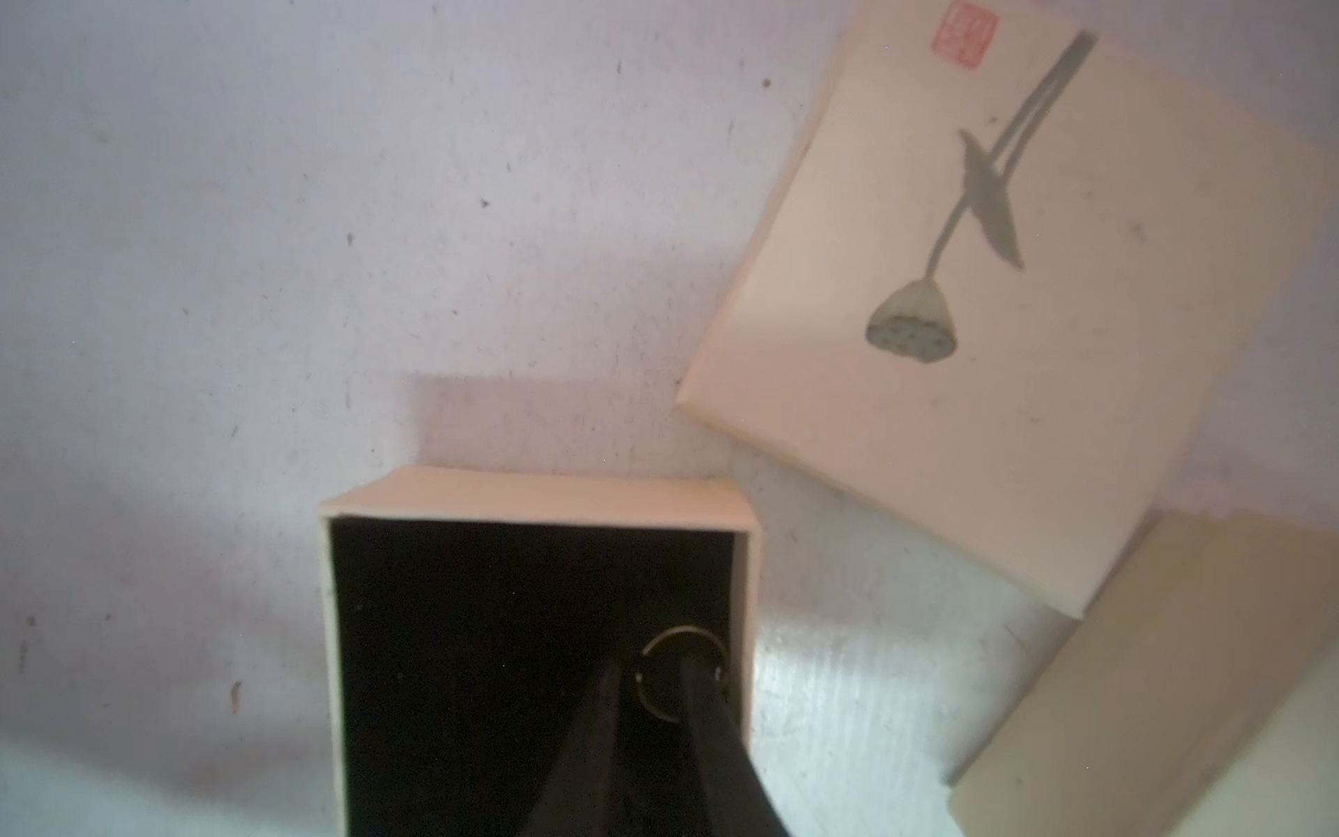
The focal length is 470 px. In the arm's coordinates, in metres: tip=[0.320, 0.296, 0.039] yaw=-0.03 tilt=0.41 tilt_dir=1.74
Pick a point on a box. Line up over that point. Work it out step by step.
Box: at (439, 762)
Spot straight below the gripper: (657, 661)
Error right in the image ≈ -0.051 m
Error up in the image ≈ -0.027 m
Image right, in the arm's axes = (cos(yaw), sin(yaw)) = (cos(-0.03), sin(-0.03)) = (1.000, -0.030)
Image up, in the arm's axes = (-sin(yaw), cos(yaw)) = (0.030, 1.000)
Move = error right × image right + error up × image up = -0.051 × (1.000, -0.030) + (-0.027) × (0.030, 1.000) = (-0.052, -0.025) m
Target = tip + move = (0.320, 0.296) + (-0.052, -0.025) = (0.268, 0.271) m
Length of the move = √((-0.052)² + (-0.025)²) = 0.058 m
Lined up before moving (within 0.02 m)? 0.058 ≥ 0.02, so no
